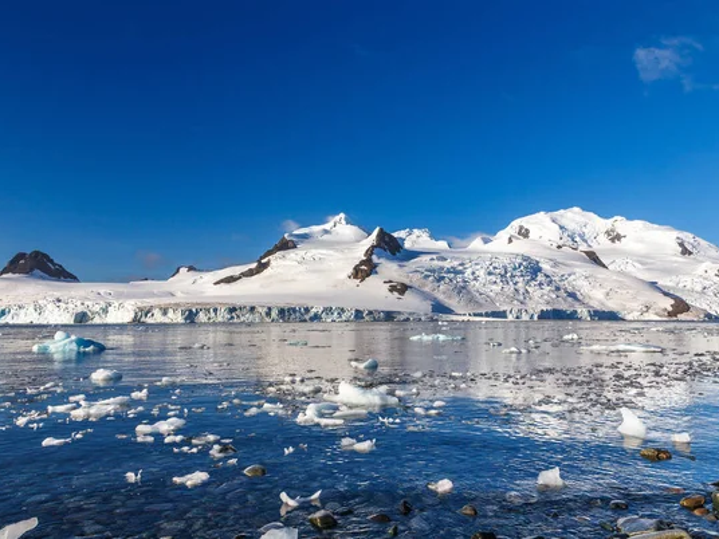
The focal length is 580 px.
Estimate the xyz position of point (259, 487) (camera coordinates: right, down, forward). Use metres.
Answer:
(-1.79, 3.91, 10.36)

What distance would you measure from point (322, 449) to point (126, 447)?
4505 millimetres

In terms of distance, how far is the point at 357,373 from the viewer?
92.4 ft

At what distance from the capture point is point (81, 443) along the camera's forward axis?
1356 cm

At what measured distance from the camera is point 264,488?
10293 millimetres

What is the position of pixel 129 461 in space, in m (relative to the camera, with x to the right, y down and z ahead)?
(-4.78, 4.01, 11.97)

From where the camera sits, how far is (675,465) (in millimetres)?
11655

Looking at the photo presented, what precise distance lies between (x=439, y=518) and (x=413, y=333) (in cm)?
6833

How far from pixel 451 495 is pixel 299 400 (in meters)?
10.5

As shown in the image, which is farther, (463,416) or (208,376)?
(208,376)

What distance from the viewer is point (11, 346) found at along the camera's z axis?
167 feet

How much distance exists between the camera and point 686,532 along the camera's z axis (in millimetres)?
7730

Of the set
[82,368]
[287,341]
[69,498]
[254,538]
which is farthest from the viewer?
[287,341]

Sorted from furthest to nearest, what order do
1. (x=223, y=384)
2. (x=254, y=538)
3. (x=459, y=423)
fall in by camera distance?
(x=223, y=384), (x=459, y=423), (x=254, y=538)

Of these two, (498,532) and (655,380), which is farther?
(655,380)

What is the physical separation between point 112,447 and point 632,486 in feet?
35.7

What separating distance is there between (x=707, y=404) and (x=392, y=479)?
13.2 meters

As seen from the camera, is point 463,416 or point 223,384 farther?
point 223,384

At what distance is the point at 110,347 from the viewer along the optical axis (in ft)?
161

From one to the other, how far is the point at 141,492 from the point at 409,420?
8.14 meters

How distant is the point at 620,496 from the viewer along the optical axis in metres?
9.83

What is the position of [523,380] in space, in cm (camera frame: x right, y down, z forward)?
(704, 476, 2506)

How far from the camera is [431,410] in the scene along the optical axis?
57.1 ft
